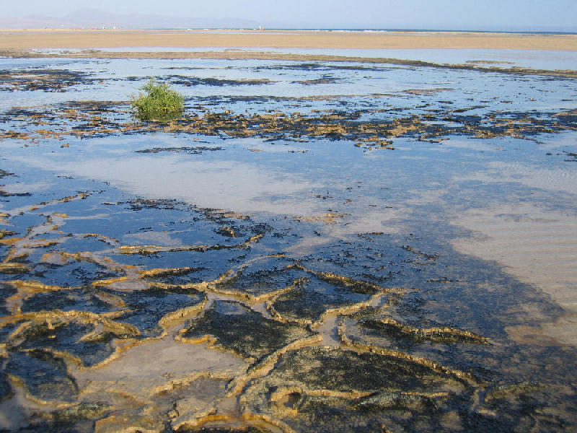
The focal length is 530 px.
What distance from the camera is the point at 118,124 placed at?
1370 cm

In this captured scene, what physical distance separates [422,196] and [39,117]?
11.1 metres

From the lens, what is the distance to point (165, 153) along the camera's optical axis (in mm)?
10836

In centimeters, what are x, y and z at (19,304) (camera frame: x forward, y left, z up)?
(475, 240, -79)

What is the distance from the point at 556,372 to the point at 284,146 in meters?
8.31

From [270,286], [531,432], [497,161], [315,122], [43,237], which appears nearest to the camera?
[531,432]

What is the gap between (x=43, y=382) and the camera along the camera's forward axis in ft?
12.0

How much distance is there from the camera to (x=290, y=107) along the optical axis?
16453mm

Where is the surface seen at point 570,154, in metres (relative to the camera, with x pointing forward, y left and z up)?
(10.67, -5.67, 1.24)

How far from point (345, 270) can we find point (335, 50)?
4238 centimetres

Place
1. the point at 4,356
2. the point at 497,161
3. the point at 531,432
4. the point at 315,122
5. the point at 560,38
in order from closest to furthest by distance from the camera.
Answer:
the point at 531,432, the point at 4,356, the point at 497,161, the point at 315,122, the point at 560,38

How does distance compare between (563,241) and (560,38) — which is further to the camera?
(560,38)

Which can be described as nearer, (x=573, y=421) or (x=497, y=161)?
(x=573, y=421)

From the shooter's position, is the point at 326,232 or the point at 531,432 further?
the point at 326,232

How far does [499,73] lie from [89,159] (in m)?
23.0

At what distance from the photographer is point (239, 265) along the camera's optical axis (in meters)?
5.62

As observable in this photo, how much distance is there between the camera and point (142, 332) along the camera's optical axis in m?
4.36

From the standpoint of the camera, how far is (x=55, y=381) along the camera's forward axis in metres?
3.68

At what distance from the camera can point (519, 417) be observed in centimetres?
341

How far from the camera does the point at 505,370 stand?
3.87m

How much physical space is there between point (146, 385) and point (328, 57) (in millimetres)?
35972

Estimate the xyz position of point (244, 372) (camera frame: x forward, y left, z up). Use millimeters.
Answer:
(3844, 321, -1124)

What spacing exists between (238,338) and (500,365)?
2.01 m
